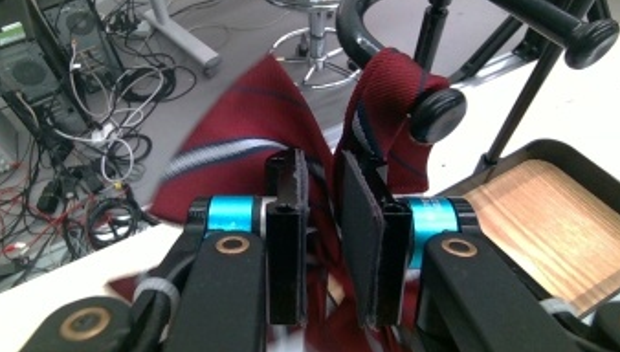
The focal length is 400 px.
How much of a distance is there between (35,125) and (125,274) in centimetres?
110.4

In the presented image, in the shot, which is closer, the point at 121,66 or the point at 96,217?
the point at 96,217

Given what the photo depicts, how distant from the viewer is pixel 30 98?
43.26 inches

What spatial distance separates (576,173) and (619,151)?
0.066m

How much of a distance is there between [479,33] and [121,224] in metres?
1.455

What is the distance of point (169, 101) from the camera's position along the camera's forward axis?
4.440ft

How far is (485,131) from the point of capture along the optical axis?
1.146ft

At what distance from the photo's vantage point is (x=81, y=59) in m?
1.245

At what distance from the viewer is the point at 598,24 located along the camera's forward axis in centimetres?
9.5

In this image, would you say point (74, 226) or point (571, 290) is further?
point (74, 226)

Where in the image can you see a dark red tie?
(246, 129)

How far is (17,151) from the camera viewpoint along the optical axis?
1236 millimetres

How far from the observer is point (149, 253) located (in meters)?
0.293

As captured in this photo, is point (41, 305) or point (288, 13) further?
point (288, 13)

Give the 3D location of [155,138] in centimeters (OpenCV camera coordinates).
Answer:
(-50.0, -12.1, 125.0)

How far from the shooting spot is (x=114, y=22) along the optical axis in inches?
61.91

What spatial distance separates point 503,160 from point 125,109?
1302 mm

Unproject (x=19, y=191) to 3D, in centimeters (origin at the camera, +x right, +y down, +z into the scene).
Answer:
(-87.1, 4.7, 113.3)
